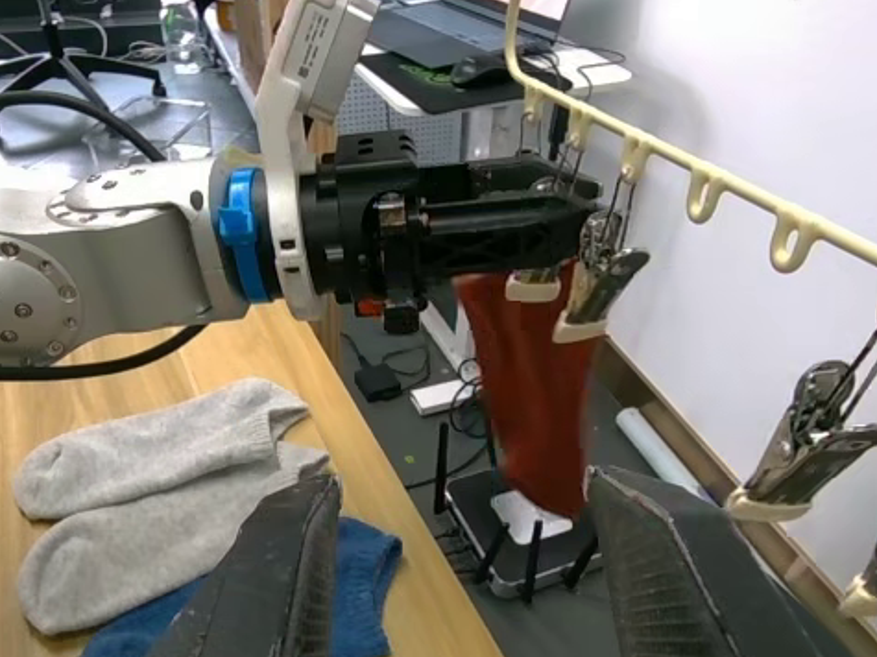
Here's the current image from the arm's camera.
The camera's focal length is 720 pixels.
(1) How far does the light grey sock @ (x=146, y=454) extend at its longest? In m, please.
Solution: Roughly 0.19 m
(2) Quick one: depth of the light grey sock @ (x=146, y=454)? In m, please.
Solution: Roughly 0.47 m
